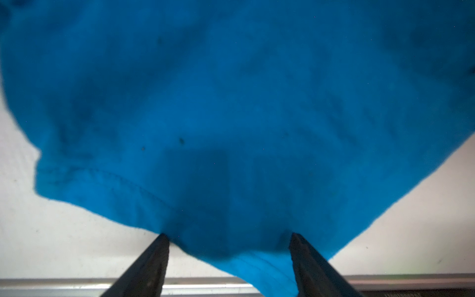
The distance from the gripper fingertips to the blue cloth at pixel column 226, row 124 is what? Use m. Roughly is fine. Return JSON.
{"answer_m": 0.06}
